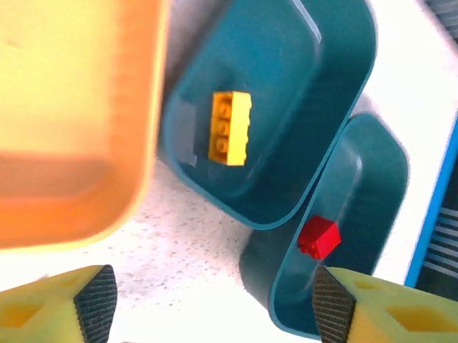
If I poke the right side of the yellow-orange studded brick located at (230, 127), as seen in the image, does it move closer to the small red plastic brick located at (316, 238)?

no

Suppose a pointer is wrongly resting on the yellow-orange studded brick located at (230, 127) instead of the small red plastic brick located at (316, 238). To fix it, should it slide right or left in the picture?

right

